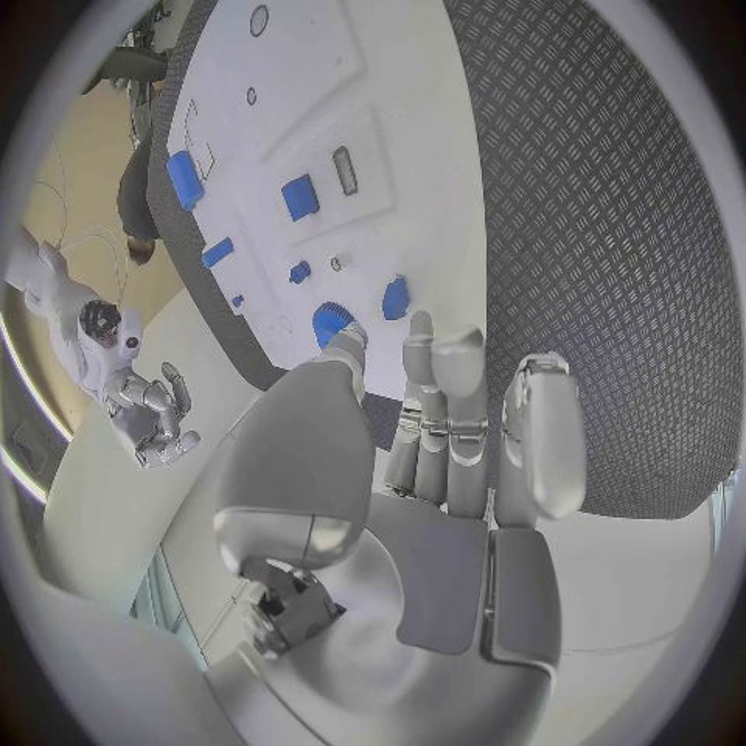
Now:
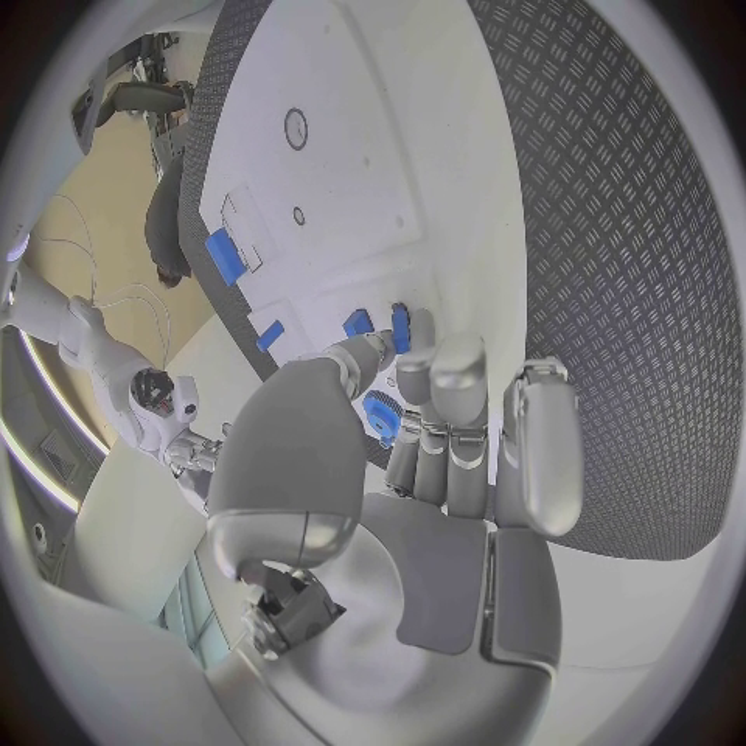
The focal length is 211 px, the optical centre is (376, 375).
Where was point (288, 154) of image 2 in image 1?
[249, 42]
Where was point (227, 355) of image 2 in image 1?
[193, 331]
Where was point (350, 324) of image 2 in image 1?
[289, 184]
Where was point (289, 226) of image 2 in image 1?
[242, 110]
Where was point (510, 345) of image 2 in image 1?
[466, 177]
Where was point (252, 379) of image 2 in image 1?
[218, 358]
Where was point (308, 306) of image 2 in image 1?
[256, 207]
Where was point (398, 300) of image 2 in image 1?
[340, 149]
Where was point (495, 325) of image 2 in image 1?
[445, 153]
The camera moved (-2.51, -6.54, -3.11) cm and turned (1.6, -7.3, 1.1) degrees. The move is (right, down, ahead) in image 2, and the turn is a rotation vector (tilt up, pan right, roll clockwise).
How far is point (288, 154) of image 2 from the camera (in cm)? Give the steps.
Same point in image 1: (249, 42)
Lens distortion: too large to triangulate
Depth ~ 10.6 cm
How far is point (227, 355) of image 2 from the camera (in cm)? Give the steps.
Same point in image 1: (193, 331)
Lens distortion: too large to triangulate
Depth ~ 128.5 cm
